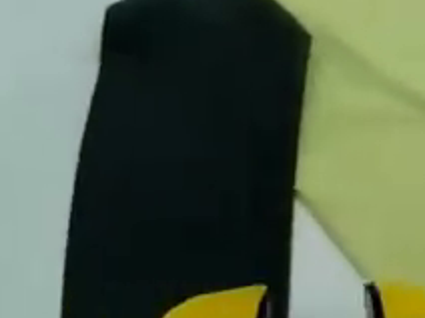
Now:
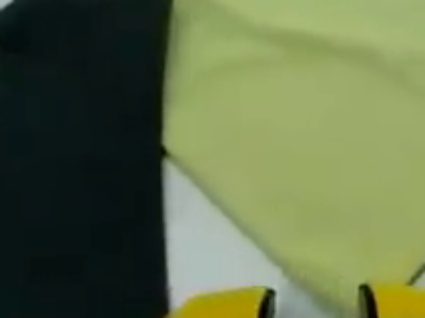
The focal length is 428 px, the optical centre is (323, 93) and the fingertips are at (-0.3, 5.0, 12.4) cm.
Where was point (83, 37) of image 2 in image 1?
[209, 54]
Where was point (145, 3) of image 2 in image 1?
[279, 32]
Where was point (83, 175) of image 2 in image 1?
[202, 200]
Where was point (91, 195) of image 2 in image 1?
[210, 223]
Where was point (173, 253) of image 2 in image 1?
[293, 292]
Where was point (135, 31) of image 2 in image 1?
[266, 58]
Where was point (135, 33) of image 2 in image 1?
[266, 60]
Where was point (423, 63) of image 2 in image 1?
out of view
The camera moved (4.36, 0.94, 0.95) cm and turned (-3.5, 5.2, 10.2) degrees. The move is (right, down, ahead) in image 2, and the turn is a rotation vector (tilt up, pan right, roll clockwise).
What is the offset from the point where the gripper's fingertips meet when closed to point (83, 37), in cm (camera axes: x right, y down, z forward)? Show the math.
Match in image 1: (209, 54)
Lens distortion: too large to triangulate
Estimated depth: about 19.8 cm
Right of the camera: about -12.6 cm
Down from the camera: about -3.0 cm
Offset = (right, down, depth) - fingertips = (-12.6, -3.0, 19.8) - (-0.3, 5.0, 12.4) = (-12.3, -8.0, 7.4) cm
Is that point where the fingertips would close? no
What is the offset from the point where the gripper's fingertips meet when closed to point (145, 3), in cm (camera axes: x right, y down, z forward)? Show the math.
Match in image 1: (279, 32)
Lens distortion: too large to triangulate
Estimated depth: about 20.9 cm
Right of the camera: about -9.4 cm
Down from the camera: about -4.8 cm
Offset = (right, down, depth) - fingertips = (-9.4, -4.8, 20.9) - (-0.3, 5.0, 12.4) = (-9.1, -9.8, 8.5) cm
Is that point where the fingertips would close? no
